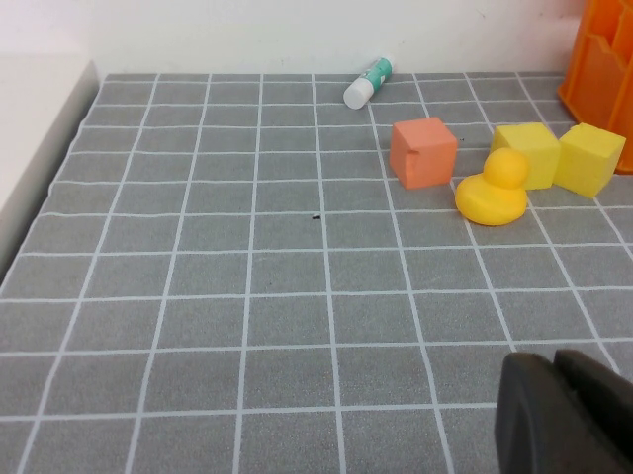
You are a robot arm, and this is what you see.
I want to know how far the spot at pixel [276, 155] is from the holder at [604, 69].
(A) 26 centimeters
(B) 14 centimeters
A
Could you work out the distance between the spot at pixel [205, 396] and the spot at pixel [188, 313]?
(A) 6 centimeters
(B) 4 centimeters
A
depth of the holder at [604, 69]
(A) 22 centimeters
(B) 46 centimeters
B
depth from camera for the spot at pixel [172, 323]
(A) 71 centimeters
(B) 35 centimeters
B
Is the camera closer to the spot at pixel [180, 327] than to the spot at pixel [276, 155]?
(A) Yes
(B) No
A
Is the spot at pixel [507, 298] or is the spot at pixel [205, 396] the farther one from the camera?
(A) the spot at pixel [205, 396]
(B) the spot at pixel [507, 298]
B
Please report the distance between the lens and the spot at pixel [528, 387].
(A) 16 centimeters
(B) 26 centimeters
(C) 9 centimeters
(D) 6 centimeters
C
